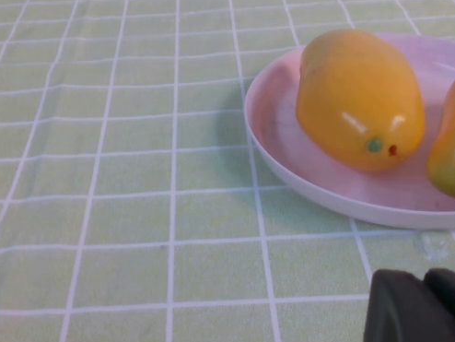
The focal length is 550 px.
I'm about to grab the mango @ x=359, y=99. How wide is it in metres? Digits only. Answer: 0.065
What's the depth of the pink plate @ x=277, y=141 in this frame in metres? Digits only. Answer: 0.352
